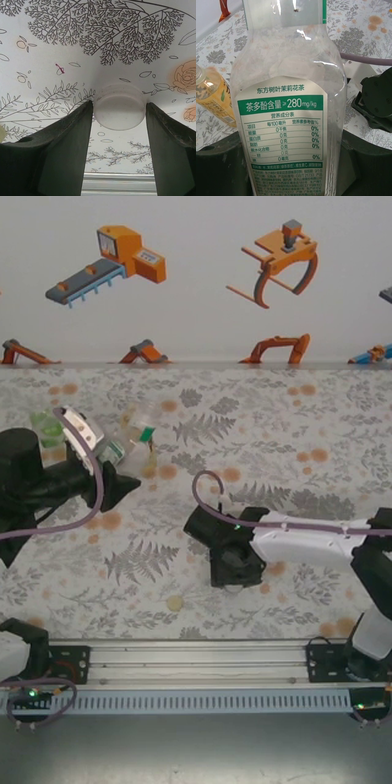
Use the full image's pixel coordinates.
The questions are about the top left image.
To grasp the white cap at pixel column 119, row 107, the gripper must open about 4 centimeters.
